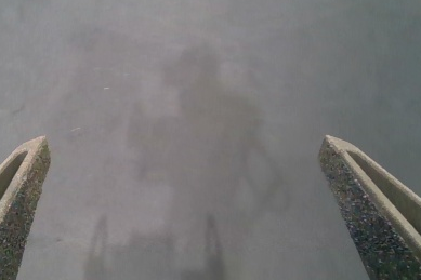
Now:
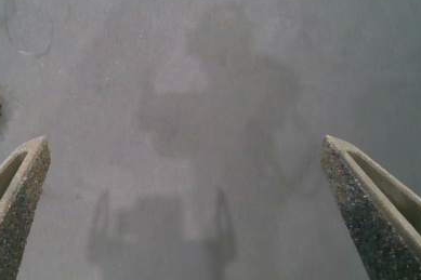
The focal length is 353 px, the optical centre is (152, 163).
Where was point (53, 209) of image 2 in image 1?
[36, 254]
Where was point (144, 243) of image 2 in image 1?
[124, 279]
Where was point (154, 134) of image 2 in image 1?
[125, 175]
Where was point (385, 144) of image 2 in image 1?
hidden
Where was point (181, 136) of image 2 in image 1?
[150, 175]
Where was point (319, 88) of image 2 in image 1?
[270, 121]
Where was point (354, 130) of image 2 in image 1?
[305, 155]
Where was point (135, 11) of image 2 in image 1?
[100, 66]
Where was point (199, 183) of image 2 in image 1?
[171, 216]
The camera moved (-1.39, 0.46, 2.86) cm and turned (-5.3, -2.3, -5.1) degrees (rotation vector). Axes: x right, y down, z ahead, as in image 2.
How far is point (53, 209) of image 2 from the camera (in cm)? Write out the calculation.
In image 1: (36, 254)
Lens distortion: small
With the camera's turn undone = (36, 254) rotated by (5.3, 2.3, 5.1) degrees = (47, 209)
Disparity in x = 47 - 53 = -6 px, too small to triangulate
Depth ≈ 31.8 cm
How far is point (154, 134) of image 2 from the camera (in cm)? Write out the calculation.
In image 1: (125, 175)
Lens distortion: small
With the camera's turn undone = (125, 175) rotated by (5.3, 2.3, 5.1) degrees = (140, 141)
Disparity in x = 140 - 154 = -14 px
Pixels from centre = 140 - 152 = -12 px
Depth = (focal length * move right - pixels from centre * move ahead) / disparity = (353 * (-1.39) - (-12) * 2.86) / (-14) = (-490.67 - (-34.32)) / (-14) = -456.35 / (-14) = 32.6 cm
